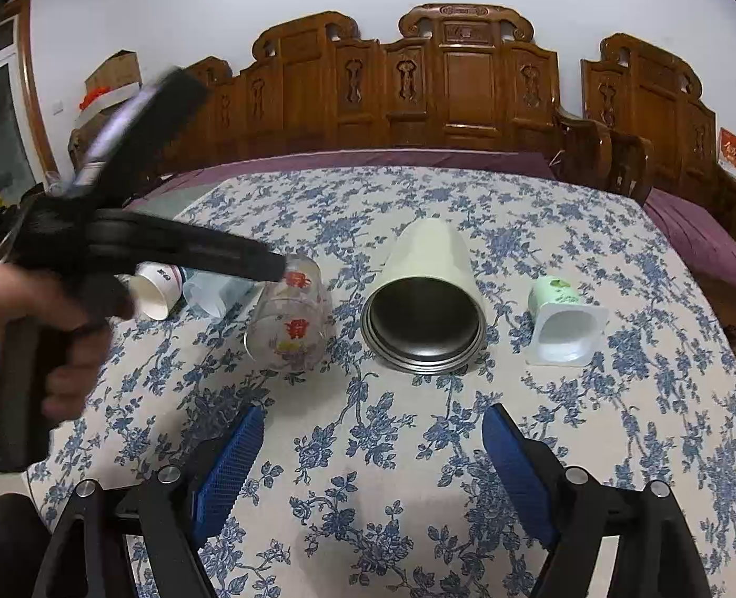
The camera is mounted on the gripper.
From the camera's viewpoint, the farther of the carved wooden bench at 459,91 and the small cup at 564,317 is the carved wooden bench.
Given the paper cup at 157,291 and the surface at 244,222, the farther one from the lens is the surface at 244,222.
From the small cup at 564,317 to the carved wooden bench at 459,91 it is 46.4 in.
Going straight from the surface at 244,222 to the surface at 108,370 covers 13.1 in.
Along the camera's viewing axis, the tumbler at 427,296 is 9.7 in out.
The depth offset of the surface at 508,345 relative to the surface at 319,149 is -41.9 in.
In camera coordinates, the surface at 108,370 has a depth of 11.5 in.
